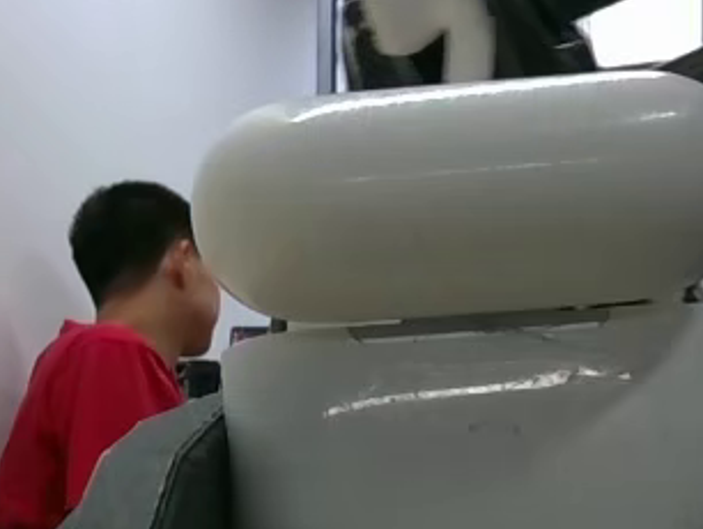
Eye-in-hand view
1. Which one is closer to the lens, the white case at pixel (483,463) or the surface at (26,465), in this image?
the white case at pixel (483,463)
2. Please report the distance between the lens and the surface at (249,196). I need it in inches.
3.2 inches
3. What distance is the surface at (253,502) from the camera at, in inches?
3.5 inches
